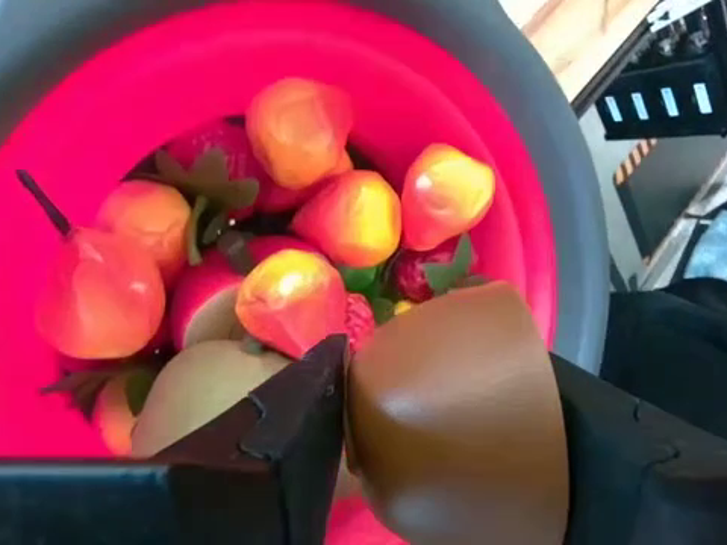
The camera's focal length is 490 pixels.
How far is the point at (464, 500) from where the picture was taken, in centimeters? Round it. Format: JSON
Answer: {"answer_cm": 8}
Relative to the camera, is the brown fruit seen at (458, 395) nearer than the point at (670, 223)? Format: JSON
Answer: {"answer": true}
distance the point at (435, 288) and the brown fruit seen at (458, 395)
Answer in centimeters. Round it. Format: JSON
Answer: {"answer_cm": 10}
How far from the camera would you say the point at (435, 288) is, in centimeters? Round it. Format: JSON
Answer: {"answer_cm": 18}
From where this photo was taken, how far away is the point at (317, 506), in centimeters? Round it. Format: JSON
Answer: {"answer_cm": 8}
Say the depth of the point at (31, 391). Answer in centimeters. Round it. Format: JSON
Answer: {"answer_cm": 13}
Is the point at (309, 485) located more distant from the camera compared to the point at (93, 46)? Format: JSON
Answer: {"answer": false}
